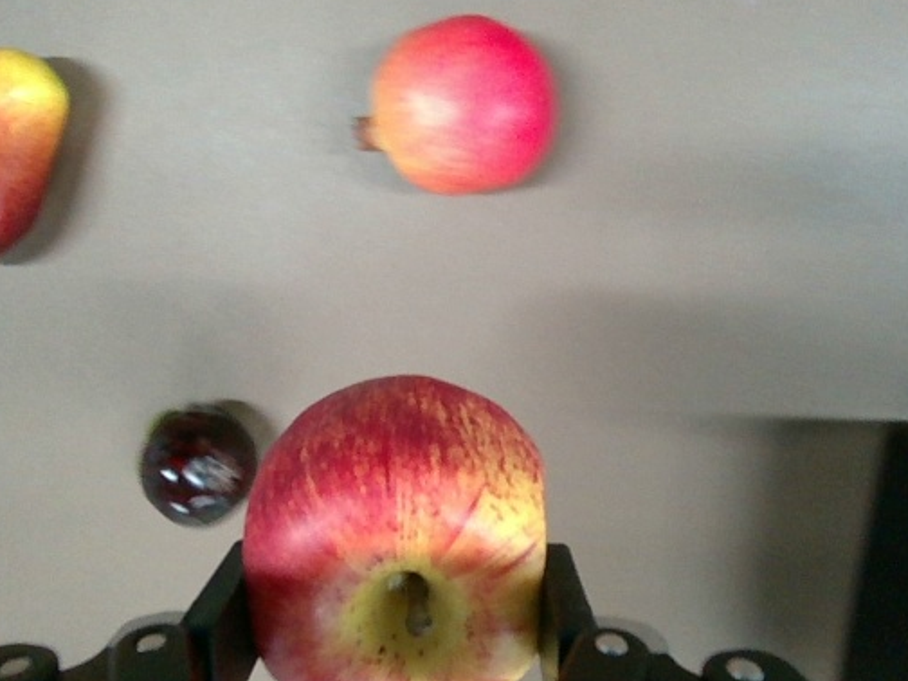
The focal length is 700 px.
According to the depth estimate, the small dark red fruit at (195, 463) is 35.3 cm from the camera.
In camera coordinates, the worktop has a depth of 33.0 cm.
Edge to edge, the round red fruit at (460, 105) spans 8.0 cm.
